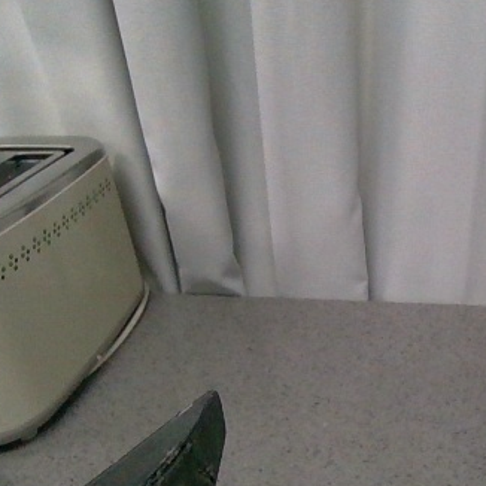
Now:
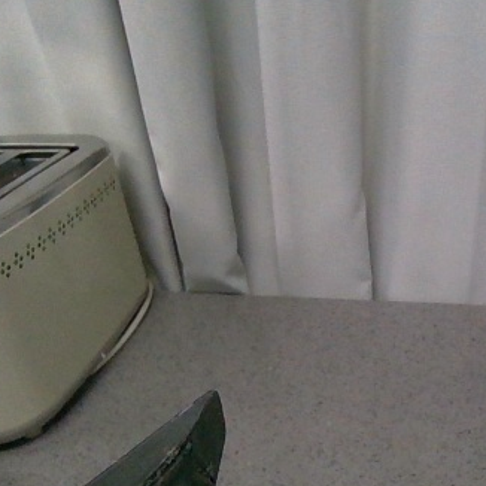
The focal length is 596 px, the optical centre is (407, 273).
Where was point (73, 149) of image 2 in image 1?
[68, 151]
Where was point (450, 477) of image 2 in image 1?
[447, 477]
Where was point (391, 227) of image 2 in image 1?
[387, 228]
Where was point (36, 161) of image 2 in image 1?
[31, 163]
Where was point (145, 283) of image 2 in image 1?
[141, 285]
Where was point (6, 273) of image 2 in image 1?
[1, 275]
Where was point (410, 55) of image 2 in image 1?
[405, 56]
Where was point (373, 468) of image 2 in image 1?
[369, 469]
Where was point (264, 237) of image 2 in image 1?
[260, 238]
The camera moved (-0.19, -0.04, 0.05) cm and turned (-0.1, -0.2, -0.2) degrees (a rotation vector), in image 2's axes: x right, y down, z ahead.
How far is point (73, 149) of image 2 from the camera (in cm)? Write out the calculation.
In image 1: (68, 151)
Lens distortion: small
Without the rotation = (68, 151) rotated by (0.1, 0.2, 0.2) degrees = (71, 149)
Parallax in x = 71 - 73 = -2 px, too small to triangulate
Depth ≈ 54.5 cm
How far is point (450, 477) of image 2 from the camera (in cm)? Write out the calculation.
In image 1: (447, 477)
Lens distortion: small
Without the rotation = (447, 477) rotated by (0.1, 0.2, 0.2) degrees = (448, 476)
Parallax in x = 448 - 450 = -2 px, too small to triangulate
Depth ≈ 44.4 cm
